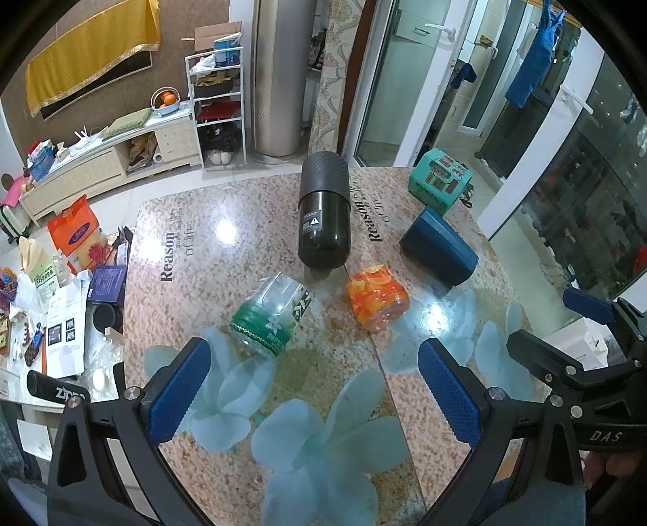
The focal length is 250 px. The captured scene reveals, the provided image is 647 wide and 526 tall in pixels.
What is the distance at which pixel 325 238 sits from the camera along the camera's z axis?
28.9cm

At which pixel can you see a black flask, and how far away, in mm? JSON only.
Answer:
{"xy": [322, 215], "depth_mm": 300}

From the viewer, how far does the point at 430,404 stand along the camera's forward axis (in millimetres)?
258

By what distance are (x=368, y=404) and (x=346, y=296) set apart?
142 millimetres

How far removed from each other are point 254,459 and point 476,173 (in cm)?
277.0

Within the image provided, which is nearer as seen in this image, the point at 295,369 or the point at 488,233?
the point at 295,369

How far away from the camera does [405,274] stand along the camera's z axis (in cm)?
35.5

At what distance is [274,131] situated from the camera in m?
1.451

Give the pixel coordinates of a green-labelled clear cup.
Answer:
[270, 314]

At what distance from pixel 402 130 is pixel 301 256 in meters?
1.815

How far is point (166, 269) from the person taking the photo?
0.310 metres

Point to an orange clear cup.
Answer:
[378, 297]

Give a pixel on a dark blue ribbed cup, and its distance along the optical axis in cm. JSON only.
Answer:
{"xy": [439, 252], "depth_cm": 32.4}

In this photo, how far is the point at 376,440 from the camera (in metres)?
0.232

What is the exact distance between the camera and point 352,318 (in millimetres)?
310

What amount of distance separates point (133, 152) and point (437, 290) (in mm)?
2051

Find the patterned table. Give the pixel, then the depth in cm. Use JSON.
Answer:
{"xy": [243, 465], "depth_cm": 20.0}

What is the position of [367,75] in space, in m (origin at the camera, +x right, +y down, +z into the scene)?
(0.296, -1.159, 1.140)

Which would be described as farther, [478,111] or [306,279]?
[478,111]

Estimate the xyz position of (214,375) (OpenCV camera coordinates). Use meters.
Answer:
(-0.121, 0.123, 0.250)

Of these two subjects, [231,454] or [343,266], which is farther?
[343,266]

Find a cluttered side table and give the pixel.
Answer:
(61, 308)

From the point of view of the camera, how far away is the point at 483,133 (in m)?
1.871
